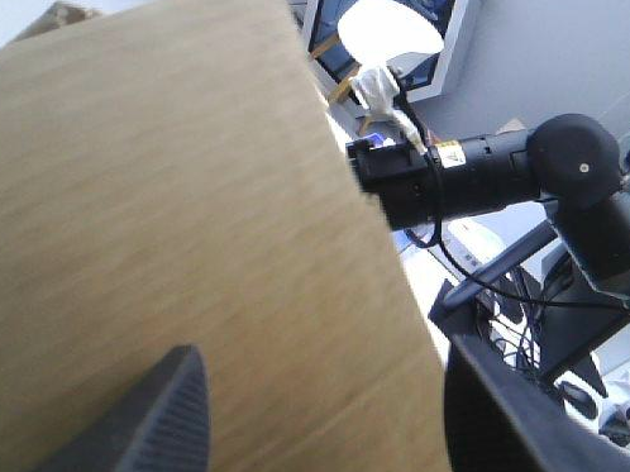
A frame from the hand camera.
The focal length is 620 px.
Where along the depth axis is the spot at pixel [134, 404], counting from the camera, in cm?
around 9.4 cm
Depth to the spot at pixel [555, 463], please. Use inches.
around 3.0 in
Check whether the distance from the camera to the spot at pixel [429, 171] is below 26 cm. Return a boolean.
false
